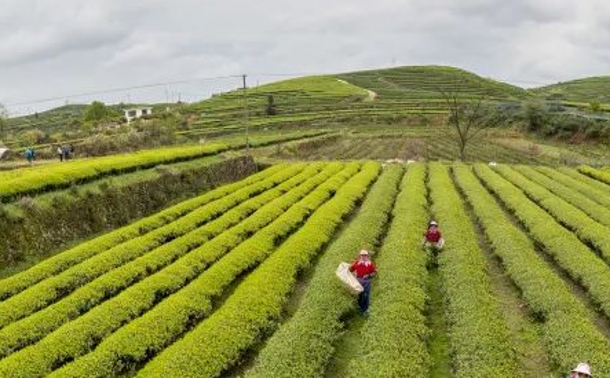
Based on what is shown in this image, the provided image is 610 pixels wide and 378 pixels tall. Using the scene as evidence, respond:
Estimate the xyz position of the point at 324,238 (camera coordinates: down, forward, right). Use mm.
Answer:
(2128, 26257, 961)

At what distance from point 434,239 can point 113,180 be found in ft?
66.7

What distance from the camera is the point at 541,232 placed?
85.4 feet

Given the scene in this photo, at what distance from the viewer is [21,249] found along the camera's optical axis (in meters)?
28.7

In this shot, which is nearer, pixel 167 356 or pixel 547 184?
pixel 167 356

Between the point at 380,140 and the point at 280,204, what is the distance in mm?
41476

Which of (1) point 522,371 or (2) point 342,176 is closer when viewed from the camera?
(1) point 522,371

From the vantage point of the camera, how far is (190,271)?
2197 centimetres

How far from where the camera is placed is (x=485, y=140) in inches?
2954

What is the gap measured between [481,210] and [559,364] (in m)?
18.0

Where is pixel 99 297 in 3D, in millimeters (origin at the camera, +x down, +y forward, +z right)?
(3390, 20183, -5922)

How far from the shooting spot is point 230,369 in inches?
609

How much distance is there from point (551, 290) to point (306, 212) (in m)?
15.5

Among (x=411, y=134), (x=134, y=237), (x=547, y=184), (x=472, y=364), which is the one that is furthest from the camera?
(x=411, y=134)

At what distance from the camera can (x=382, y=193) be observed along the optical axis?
37.6 meters

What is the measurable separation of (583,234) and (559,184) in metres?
16.6

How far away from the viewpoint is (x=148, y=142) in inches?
2606

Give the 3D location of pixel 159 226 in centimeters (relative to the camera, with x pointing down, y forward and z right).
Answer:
(189, 3091, -641)

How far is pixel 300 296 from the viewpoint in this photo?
20548 mm

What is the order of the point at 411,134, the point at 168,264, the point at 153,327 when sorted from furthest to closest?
the point at 411,134, the point at 168,264, the point at 153,327

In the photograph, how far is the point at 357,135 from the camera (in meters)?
77.2

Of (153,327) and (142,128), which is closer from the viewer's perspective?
(153,327)

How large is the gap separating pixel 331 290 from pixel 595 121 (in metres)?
66.0
